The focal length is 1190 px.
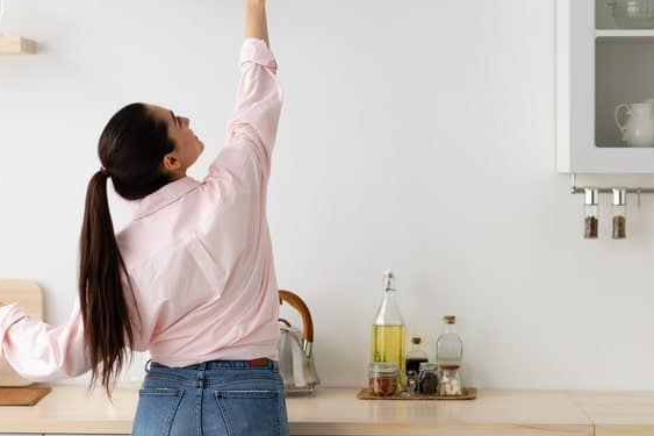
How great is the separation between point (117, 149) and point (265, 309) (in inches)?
18.0

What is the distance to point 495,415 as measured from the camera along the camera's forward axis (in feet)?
9.20

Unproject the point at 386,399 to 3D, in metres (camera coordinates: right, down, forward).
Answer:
(0.15, 0.45, 3.00)

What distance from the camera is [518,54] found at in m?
3.15

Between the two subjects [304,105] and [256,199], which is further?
[304,105]

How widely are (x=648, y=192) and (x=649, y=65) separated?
39 centimetres

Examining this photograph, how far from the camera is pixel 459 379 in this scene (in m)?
3.04

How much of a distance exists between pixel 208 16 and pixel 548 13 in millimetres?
905

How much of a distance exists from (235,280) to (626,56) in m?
1.19

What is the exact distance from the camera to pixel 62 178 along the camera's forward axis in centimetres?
320

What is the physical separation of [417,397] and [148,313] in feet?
3.04

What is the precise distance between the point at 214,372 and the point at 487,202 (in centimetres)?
107

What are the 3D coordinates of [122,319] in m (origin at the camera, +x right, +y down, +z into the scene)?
(-0.40, 0.20, 2.30)

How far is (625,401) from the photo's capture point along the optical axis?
118 inches

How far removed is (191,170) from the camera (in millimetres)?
3170

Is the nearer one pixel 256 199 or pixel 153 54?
pixel 256 199

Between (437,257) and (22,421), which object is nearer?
(22,421)

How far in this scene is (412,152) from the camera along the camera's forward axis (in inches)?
125

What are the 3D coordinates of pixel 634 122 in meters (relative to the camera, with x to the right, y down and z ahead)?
(0.75, -0.23, 2.92)

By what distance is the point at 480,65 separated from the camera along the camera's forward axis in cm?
316

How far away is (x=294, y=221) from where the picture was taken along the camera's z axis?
3185mm
